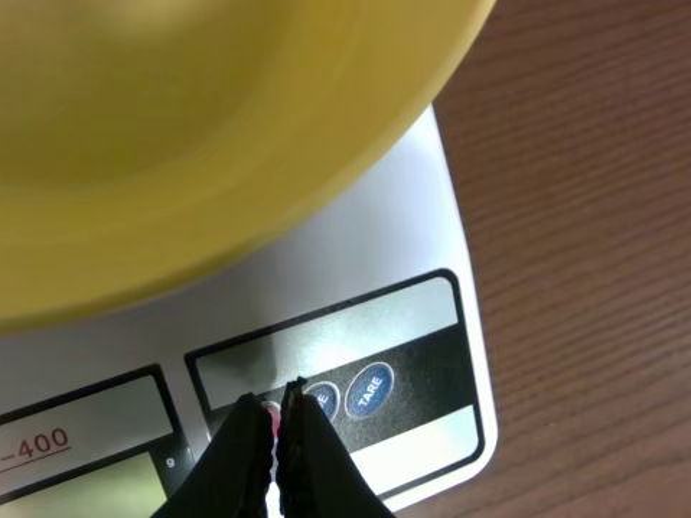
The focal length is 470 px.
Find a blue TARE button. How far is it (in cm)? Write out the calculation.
Pixel: (371, 388)
Opposite edges: (347, 412), (391, 368)
Apparent span = √((391 − 347)² + (412 − 368)²) = 62 px
True span ≈ 1.5 cm
Distance = focal length × true span / apparent span = 470 × 1.5 / 62 = 11.4 cm
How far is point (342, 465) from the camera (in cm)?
6.6
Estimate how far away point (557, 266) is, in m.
0.146
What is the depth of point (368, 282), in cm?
11.0
